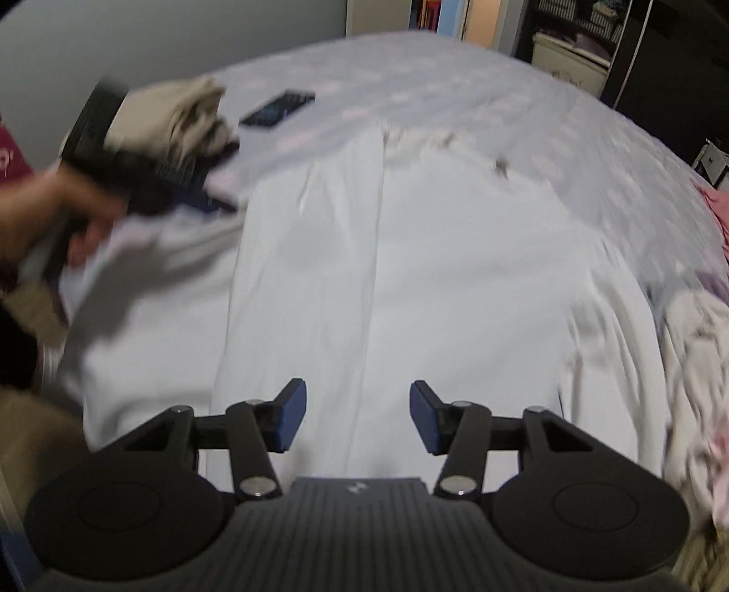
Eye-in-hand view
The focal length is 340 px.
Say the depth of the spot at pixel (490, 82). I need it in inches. 24.4 inches.
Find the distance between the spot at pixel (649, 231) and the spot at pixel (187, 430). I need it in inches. 24.6 inches.
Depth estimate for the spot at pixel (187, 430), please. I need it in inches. 2.9 inches.
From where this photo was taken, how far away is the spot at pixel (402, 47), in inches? 28.1 inches.
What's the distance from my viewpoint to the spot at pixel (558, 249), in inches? 12.5 inches.
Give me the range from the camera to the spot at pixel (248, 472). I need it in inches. 2.4 inches.
